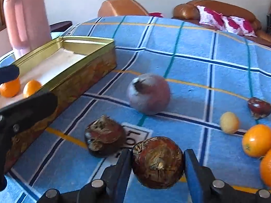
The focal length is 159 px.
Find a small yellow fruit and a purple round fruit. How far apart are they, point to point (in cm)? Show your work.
Small yellow fruit: pixel (229, 122), depth ~ 16.9 cm
Purple round fruit: pixel (149, 94), depth ~ 16.7 cm
Difference across the image ~ 9.7 cm
Depth difference = 16.9 - 16.7 = 0.2 cm
Total distance = sqrt(difference across the image**2 + depth difference**2) = sqrt(9.7**2 + 0.2**2) = 9.7 cm
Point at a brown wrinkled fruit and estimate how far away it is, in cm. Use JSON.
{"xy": [158, 159], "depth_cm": 10.3}
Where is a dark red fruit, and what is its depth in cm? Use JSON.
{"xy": [259, 106], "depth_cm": 18.4}
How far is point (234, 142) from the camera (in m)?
0.167
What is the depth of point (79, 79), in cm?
20.6
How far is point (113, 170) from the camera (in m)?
0.087
